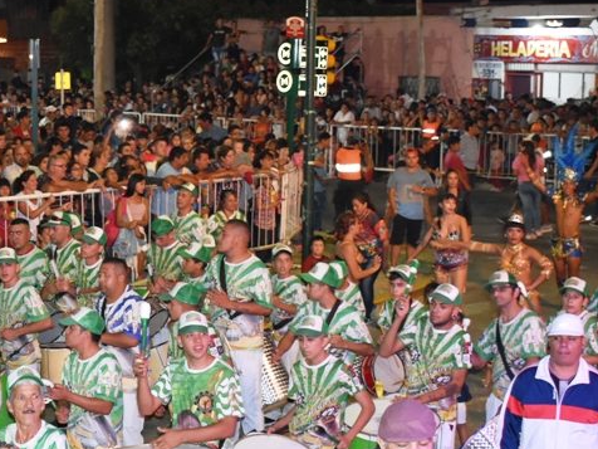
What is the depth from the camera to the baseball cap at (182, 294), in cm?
990.0
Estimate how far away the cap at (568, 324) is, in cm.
872.0
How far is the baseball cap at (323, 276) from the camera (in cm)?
1050.0
